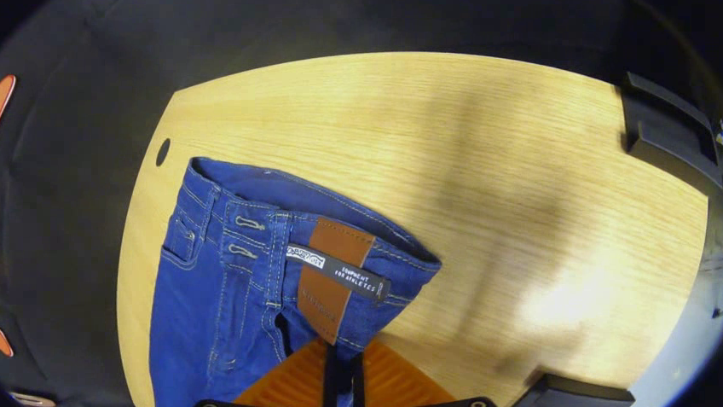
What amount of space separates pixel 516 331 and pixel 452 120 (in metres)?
0.14

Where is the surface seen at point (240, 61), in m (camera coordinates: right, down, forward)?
(-0.256, -0.363, 0.492)

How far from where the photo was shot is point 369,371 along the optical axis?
0.316 ft

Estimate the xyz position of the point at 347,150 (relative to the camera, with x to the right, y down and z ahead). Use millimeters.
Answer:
(-9, -41, 184)

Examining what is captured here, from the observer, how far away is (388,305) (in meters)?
0.13

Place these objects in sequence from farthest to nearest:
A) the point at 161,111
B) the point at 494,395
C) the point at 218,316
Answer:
1. the point at 161,111
2. the point at 218,316
3. the point at 494,395

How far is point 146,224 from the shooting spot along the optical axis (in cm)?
35.2

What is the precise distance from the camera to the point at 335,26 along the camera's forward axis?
1.657 feet

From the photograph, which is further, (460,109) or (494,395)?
(460,109)

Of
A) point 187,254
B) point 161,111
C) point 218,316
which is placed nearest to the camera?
point 218,316

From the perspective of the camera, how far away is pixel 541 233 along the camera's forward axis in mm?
117

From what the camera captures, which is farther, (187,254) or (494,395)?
(187,254)

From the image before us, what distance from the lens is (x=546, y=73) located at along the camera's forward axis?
5.05 inches

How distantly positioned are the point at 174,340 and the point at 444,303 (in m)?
0.32

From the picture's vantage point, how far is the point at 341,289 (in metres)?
0.13

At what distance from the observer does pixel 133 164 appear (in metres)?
0.43

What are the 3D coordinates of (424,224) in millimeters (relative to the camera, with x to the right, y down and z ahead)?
(35, 13, 148)

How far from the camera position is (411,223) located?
0.15m

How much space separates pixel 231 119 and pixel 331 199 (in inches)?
7.59

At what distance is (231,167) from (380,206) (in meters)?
0.16

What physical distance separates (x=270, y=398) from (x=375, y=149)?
0.16 m

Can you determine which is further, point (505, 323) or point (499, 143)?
point (499, 143)

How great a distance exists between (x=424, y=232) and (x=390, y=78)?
0.414ft
